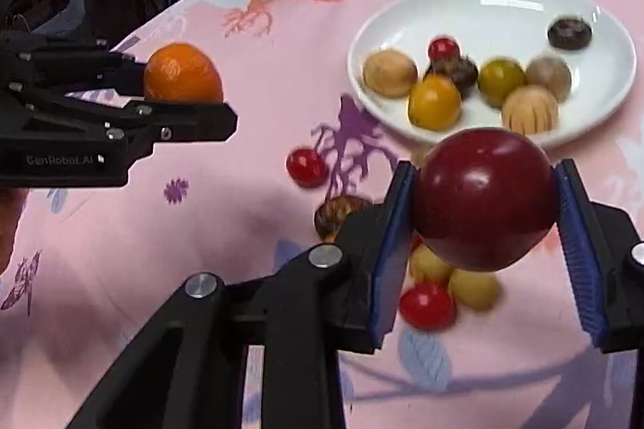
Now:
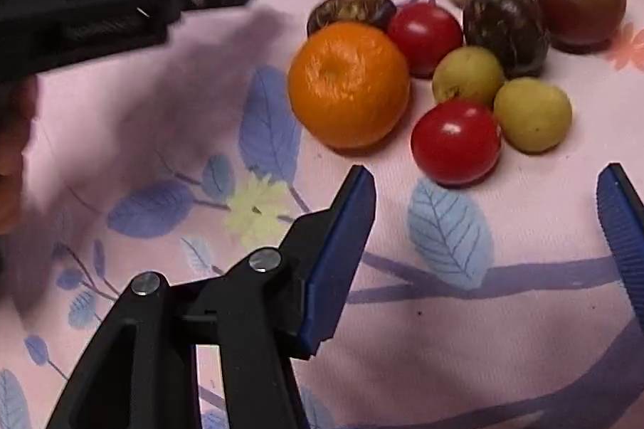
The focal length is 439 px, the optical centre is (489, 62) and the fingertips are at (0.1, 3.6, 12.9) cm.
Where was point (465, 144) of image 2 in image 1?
[432, 309]
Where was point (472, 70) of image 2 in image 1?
[434, 263]
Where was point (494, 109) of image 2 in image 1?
[449, 287]
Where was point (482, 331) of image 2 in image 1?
[447, 415]
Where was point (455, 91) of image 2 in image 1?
[424, 276]
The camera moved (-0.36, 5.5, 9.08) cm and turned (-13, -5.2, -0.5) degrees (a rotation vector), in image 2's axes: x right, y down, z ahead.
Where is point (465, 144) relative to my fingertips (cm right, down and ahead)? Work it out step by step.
Match in image 1: (432, 309)
Lens distortion: too large to triangulate
Depth ≈ 14.0 cm
Right of the camera = (x − centre x) × depth / focal length = (465 − 489) × 14.0 / 439 = -0.8 cm
Down from the camera = (y − centre y) × depth / focal length = (144 − 62) × 14.0 / 439 = 2.6 cm
Offset = (right, down, depth) − fingertips = (-0.8, 2.6, 14.0) − (0.1, 3.6, 12.9) = (-0.9, -1.0, 1.1) cm
Between the fingers? maybe
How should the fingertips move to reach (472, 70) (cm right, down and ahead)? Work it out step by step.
Match in image 1: (434, 263)
Lens distortion: too large to triangulate
Depth ≈ 15.8 cm
Right of the camera = (x − centre x) × depth / focal length = (472 − 489) × 15.8 / 439 = -0.6 cm
Down from the camera = (y − centre y) × depth / focal length = (70 − 62) × 15.8 / 439 = 0.3 cm
Offset = (right, down, depth) − fingertips = (-0.6, 0.3, 15.8) − (0.1, 3.6, 12.9) = (-0.7, -3.3, 2.9) cm
Between the fingers? no
